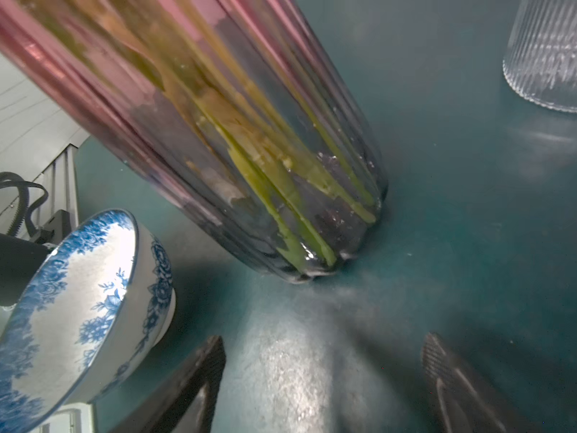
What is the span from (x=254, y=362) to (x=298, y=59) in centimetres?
14.7

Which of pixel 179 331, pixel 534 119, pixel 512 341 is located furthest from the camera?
pixel 179 331

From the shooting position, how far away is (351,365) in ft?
0.394

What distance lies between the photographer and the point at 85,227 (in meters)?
0.198

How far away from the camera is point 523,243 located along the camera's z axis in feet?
0.343

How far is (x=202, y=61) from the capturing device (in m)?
0.079

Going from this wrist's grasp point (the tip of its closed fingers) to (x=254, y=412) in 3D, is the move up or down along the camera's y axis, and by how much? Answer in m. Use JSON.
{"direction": "down", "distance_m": 0.049}

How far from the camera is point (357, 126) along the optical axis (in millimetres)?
113

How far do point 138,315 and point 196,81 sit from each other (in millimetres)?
122

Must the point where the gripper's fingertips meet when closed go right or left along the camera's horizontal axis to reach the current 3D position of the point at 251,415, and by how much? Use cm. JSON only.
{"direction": "left", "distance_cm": 3.1}

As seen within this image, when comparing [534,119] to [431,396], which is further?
[534,119]

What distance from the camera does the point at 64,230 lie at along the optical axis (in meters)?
0.334

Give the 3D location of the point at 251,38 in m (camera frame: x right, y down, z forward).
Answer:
(-0.012, -0.055, 0.081)

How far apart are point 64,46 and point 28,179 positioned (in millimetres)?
633

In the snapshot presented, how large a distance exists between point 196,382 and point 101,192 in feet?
1.182

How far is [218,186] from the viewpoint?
0.094m

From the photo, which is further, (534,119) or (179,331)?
(179,331)

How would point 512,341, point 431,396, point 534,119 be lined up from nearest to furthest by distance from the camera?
1. point 431,396
2. point 512,341
3. point 534,119

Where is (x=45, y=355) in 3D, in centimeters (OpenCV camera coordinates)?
(-15.8, 8.5, 18.0)

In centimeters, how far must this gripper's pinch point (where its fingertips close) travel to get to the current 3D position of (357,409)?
4.4

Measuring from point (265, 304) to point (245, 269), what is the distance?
31 millimetres

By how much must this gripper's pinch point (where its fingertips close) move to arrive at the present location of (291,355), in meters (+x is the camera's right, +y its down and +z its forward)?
(-0.009, 0.023, 0.042)

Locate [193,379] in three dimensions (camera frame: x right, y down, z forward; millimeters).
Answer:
(-26, 43, 73)

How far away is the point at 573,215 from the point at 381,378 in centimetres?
11.5

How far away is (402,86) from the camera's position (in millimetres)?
184

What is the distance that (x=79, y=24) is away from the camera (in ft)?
0.224

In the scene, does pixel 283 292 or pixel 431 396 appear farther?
pixel 283 292
